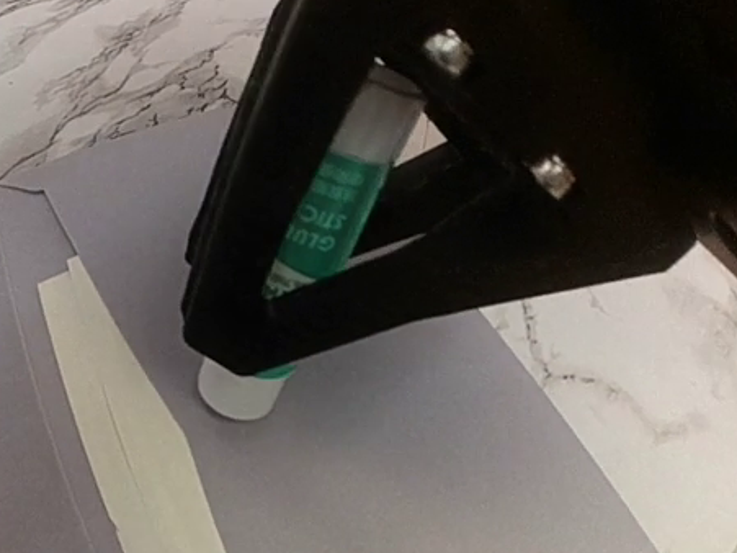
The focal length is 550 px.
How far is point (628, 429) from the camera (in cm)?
13.0
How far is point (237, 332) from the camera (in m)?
0.09
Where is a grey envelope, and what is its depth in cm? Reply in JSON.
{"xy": [415, 485], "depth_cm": 11.6}
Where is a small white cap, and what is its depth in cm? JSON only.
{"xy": [237, 396], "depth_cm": 12.0}
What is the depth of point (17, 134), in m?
0.17
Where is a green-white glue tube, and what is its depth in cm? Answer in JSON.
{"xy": [383, 116], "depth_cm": 7.4}
